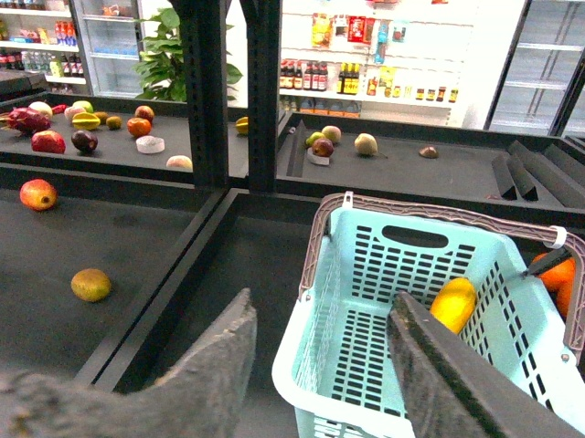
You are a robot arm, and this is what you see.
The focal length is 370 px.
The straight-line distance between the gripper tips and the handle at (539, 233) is 36cm.
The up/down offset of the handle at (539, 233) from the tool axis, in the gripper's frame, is 12cm down.
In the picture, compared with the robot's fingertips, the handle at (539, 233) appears higher.
